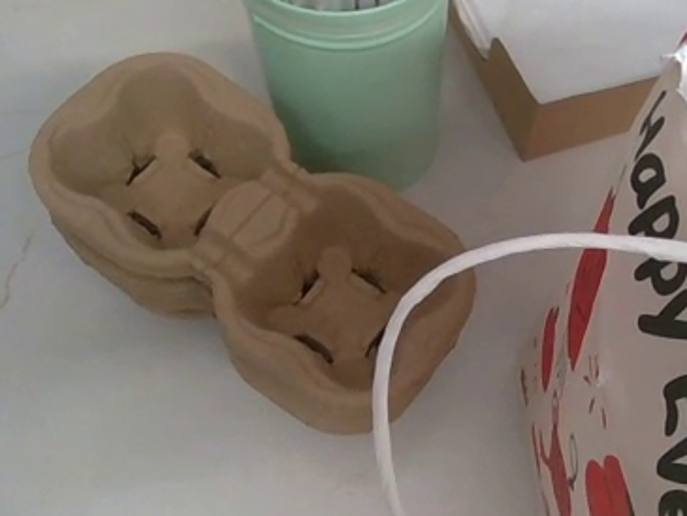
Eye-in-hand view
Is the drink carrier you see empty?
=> Yes, it's empty.
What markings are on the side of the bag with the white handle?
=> It has black lettering and red printed shapes on a white background.
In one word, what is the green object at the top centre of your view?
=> Cup
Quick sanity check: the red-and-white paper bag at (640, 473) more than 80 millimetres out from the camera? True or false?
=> True.
